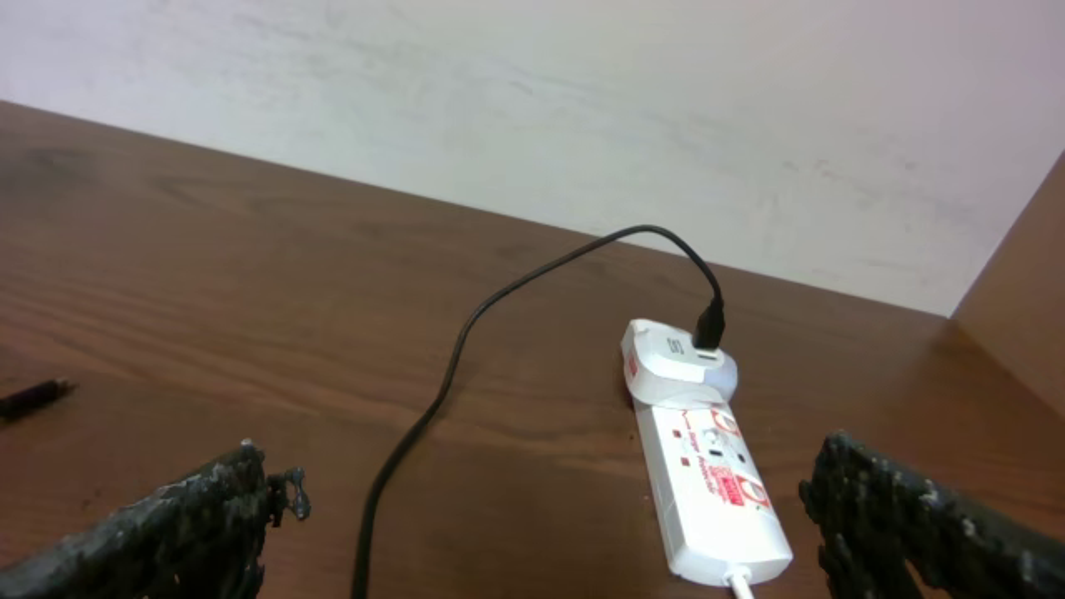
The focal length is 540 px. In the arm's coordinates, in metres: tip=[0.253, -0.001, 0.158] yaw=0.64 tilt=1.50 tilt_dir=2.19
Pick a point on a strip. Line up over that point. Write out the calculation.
Strip: pixel (716, 490)
Going straight down, the gripper lands: below the picture
Gap right in the picture ~ 0.136 m
Gap up in the picture ~ 0.146 m
Picture right, in the arm's axes = (cos(yaw), sin(yaw)) = (cos(0.64), sin(0.64)) = (0.802, 0.597)
Picture up, in the arm's axes = (-sin(yaw), cos(yaw)) = (-0.597, 0.802)
Move = gap right * picture right + gap up * picture up = 0.136 * (0.802, 0.597) + 0.146 * (-0.597, 0.802) = (0.022, 0.198) m
Target = tip + move = (0.253, -0.001) + (0.022, 0.198) = (0.275, 0.197) m
Distance to move = sqrt(0.022**2 + 0.198**2) = 0.199 m
Lined up before moving (within 0.02 m)? 0.199 >= 0.02, so no
